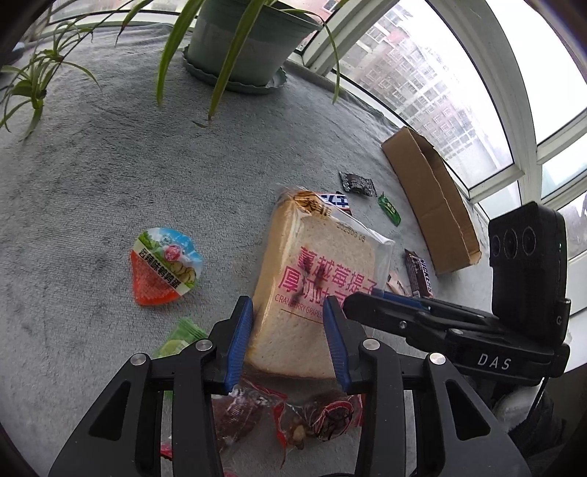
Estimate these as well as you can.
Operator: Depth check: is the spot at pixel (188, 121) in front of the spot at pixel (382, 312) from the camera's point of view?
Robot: nope
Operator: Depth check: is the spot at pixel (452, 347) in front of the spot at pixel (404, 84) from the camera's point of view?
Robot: yep
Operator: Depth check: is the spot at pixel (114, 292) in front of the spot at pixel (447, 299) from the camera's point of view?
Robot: yep
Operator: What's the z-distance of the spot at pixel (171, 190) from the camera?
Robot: 14.2 cm
